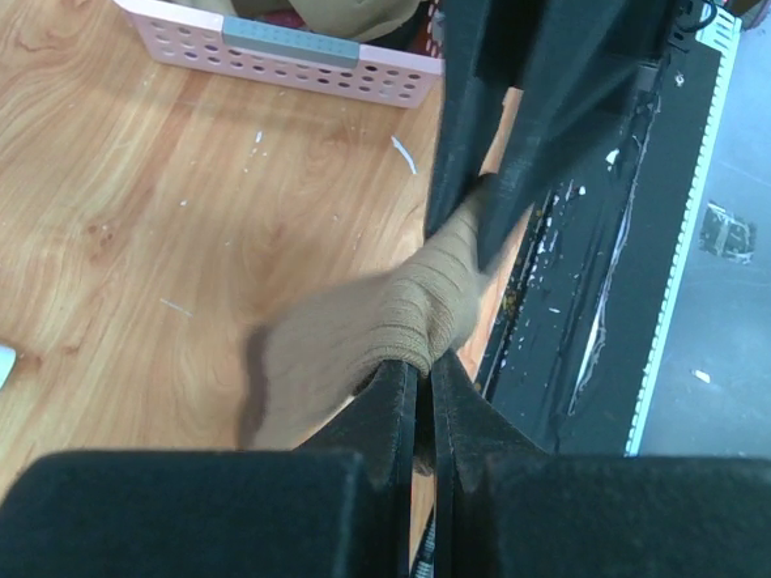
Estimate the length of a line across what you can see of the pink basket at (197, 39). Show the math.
Physical size ≈ 19.4 cm
Edge pixels: (120, 7), (423, 97)
Apparent size = √((423 − 120)² + (97 − 7)²) = 316 px
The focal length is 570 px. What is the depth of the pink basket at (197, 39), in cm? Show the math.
Depth = focal length × physical size / apparent size = 570 × 19.4 / 316 = 35.0 cm
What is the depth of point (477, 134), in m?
0.154
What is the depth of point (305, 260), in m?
0.398
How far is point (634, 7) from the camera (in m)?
0.154
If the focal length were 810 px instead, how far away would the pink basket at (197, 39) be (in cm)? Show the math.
Depth = focal length × physical size / apparent size = 810 × 19.4 / 316 = 49.7 cm
